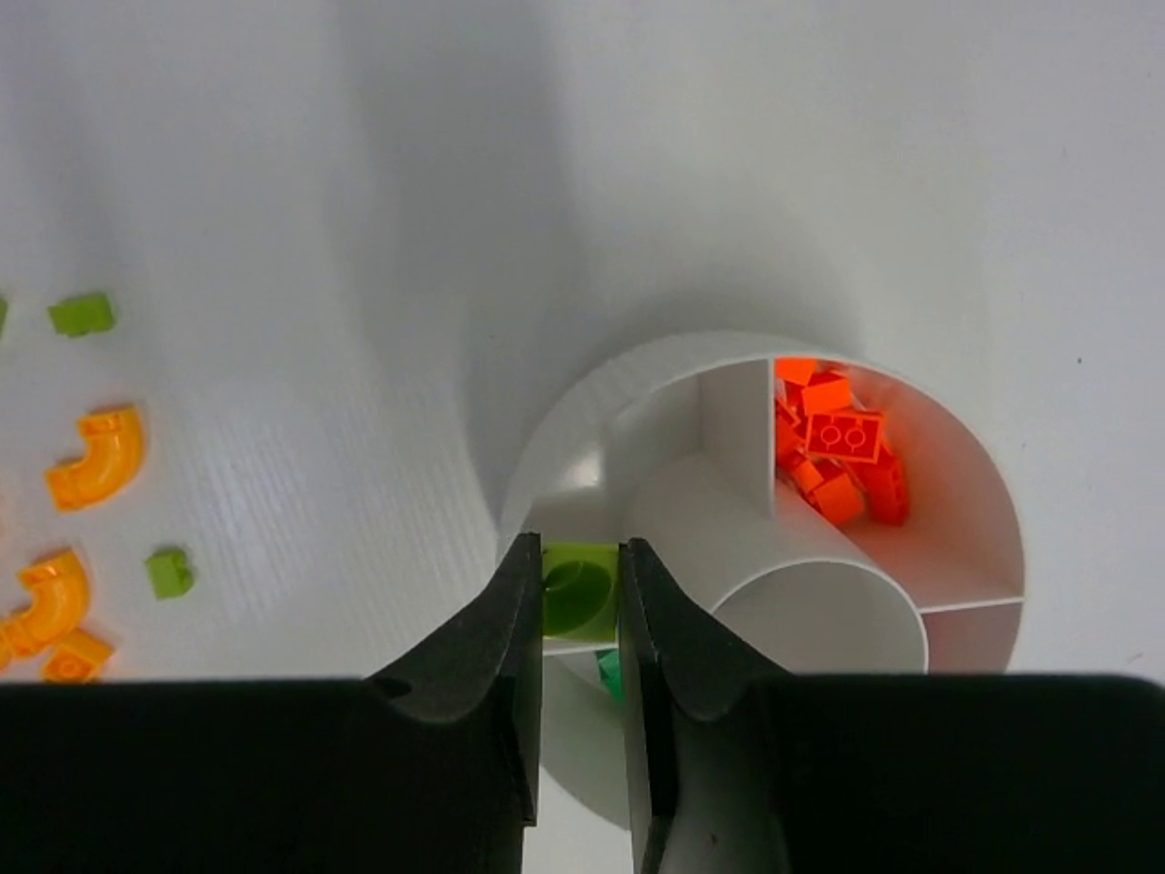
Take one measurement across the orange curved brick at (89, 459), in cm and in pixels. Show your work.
True size ≈ 3.4 cm
Opposite edges: (46, 476), (143, 440)
Size in pixels = √((143 − 46)² + (476 − 440)²) = 103 px
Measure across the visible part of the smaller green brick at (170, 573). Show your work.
True size ≈ 1.8 cm
Opposite edges: (164, 551), (177, 596)
Size in pixels = √((177 − 164)² + (596 − 551)²) = 47 px
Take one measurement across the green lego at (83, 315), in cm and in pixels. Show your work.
True size ≈ 1.9 cm
Opposite edges: (54, 324), (111, 308)
Size in pixels = √((111 − 54)² + (324 − 308)²) = 59 px
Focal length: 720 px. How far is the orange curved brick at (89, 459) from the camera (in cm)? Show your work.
Distance from the camera = focal length × true size / size in pixels = 720 × 3.4 / 103 = 23.8 cm
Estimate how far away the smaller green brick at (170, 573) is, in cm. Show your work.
Distance from the camera = focal length × true size / size in pixels = 720 × 1.8 / 47 = 27.6 cm
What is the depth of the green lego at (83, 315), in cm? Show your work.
Distance from the camera = focal length × true size / size in pixels = 720 × 1.9 / 59 = 23.2 cm
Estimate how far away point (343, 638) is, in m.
0.278
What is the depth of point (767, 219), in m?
0.253
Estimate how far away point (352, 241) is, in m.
0.242
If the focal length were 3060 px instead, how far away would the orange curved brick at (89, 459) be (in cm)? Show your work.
Distance from the camera = focal length × true size / size in pixels = 3060 × 3.4 / 103 = 101.0 cm
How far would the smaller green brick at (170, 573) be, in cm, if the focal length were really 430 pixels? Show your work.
Distance from the camera = focal length × true size / size in pixels = 430 × 1.8 / 47 = 16.5 cm
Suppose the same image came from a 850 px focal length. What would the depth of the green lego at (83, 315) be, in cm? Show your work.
Distance from the camera = focal length × true size / size in pixels = 850 × 1.9 / 59 = 27.4 cm
